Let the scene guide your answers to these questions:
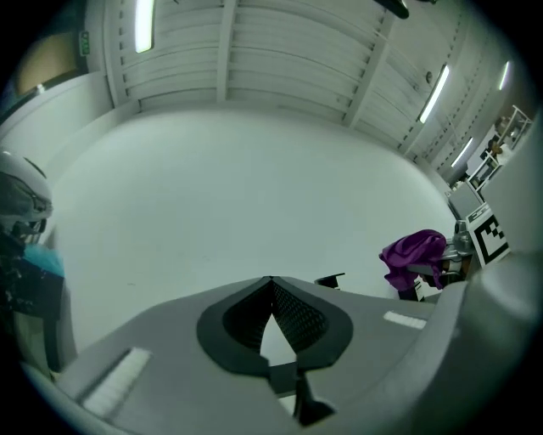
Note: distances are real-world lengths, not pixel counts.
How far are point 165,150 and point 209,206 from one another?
487mm

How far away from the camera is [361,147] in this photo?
3.551ft

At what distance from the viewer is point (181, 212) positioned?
1.108 ft

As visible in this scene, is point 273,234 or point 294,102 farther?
point 294,102

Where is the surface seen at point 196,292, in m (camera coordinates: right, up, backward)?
(-0.169, -0.172, -0.236)

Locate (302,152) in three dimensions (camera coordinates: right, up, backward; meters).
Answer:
(0.173, 0.362, -0.680)

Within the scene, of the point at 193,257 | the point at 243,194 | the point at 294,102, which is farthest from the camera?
the point at 294,102

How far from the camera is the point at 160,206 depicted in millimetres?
334

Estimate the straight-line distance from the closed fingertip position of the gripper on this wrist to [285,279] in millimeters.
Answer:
10

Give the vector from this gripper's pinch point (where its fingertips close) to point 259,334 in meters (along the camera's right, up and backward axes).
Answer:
(-0.019, -0.046, 0.026)

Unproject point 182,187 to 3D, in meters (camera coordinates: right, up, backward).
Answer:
(-0.313, 0.099, -0.390)

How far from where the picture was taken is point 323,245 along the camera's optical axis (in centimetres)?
36.0

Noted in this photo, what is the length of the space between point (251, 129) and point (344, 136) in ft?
3.493

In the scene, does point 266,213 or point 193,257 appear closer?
point 193,257

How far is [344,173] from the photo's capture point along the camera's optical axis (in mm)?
636

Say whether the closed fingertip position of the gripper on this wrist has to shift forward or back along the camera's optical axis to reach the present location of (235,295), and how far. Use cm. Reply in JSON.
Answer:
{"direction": "back", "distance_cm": 3.6}

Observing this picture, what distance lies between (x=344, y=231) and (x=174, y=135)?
104.0cm

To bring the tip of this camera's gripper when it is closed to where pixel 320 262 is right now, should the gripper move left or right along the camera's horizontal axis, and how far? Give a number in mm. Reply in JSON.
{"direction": "right", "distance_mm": 124}

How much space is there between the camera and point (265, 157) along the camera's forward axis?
1.878 feet

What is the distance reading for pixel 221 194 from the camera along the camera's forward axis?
1.313 ft

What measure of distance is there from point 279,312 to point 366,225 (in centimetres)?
51.2

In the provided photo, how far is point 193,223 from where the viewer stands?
0.328 m

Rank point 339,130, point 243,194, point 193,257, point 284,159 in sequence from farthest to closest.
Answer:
point 339,130, point 284,159, point 243,194, point 193,257

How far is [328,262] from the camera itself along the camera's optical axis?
1.087ft

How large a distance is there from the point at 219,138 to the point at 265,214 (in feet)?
1.877

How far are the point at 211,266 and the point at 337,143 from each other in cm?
121.7

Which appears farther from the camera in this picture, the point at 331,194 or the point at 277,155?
the point at 277,155
